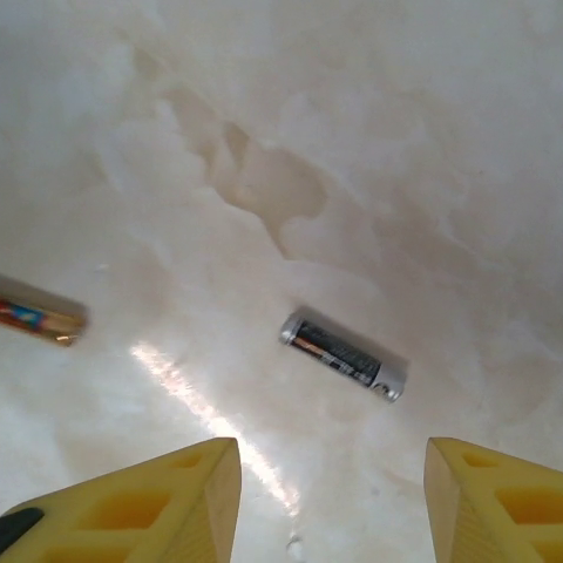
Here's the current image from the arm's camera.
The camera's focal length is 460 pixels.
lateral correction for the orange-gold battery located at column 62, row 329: Left
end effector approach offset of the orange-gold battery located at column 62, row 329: 0.059 meters
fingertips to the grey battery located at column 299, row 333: 0.056 meters
